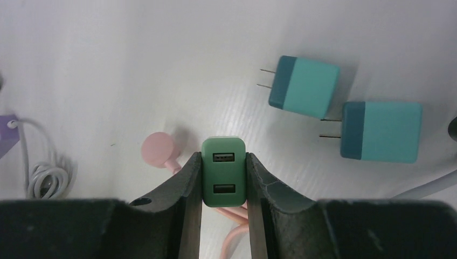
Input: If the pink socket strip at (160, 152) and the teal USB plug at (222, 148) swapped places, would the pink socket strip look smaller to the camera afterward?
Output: no
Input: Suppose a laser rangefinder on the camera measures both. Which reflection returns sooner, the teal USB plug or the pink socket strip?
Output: the teal USB plug
